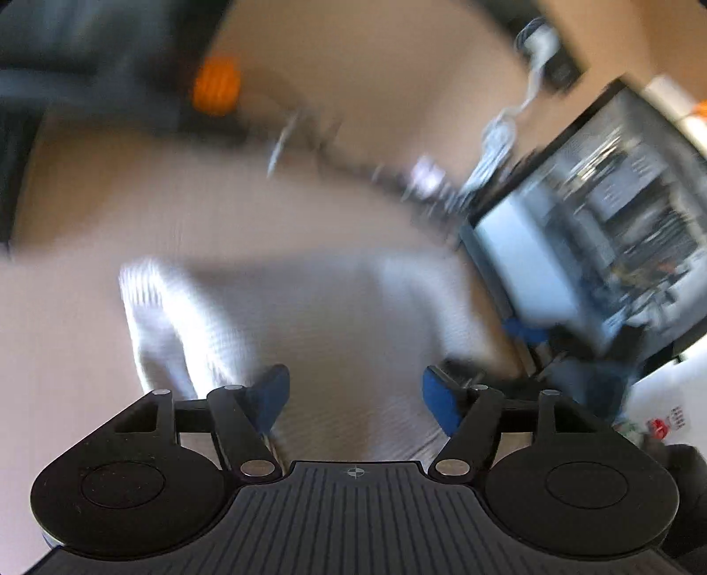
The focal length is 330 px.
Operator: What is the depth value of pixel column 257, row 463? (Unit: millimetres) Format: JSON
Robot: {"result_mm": 61}
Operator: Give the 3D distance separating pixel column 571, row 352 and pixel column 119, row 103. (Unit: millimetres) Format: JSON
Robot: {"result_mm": 417}
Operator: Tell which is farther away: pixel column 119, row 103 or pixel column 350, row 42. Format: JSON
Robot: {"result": "pixel column 350, row 42"}
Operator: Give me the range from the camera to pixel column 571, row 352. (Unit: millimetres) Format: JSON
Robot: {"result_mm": 272}
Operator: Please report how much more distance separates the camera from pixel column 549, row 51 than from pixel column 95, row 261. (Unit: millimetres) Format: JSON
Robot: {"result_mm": 91}
